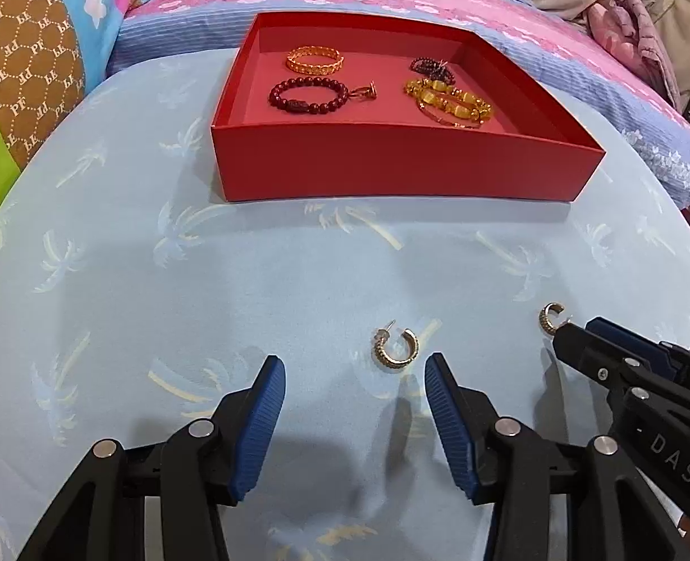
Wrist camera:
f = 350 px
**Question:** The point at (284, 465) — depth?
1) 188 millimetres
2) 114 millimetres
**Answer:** 2

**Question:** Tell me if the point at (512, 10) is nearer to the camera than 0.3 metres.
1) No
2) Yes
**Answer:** 1

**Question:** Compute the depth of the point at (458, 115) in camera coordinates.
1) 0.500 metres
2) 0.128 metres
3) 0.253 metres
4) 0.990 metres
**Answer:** 3

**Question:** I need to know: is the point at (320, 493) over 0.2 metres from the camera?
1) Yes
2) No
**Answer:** 2

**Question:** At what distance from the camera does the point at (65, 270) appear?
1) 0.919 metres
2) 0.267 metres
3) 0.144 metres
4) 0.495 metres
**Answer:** 3

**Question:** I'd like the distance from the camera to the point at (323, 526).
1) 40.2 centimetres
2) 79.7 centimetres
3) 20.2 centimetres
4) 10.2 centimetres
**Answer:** 4

